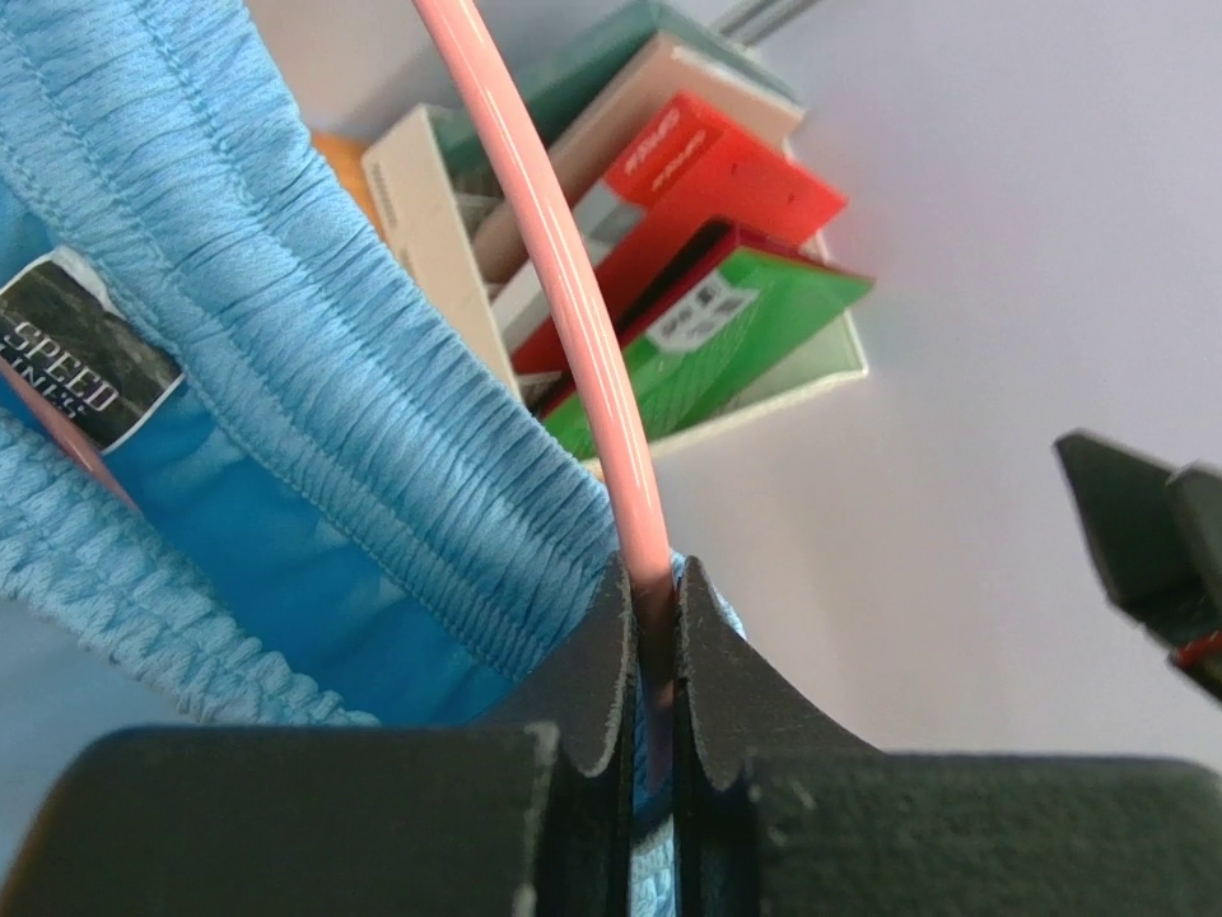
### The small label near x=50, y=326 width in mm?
Around 18 mm across.

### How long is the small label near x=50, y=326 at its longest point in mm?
It's 30 mm long.

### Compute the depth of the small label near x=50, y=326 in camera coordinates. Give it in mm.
About 137 mm from the camera.

